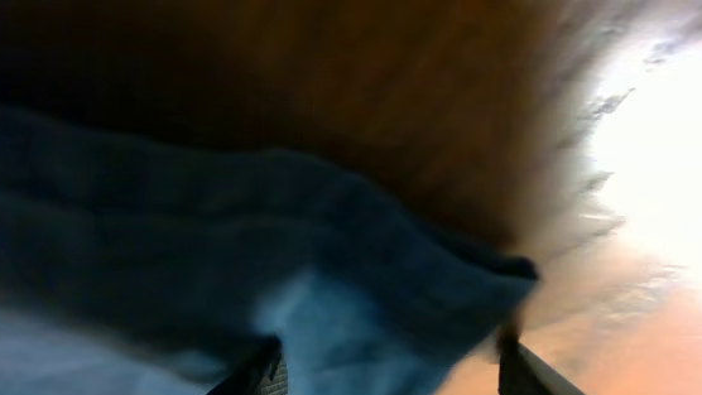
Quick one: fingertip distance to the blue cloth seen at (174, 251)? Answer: 2.1 inches
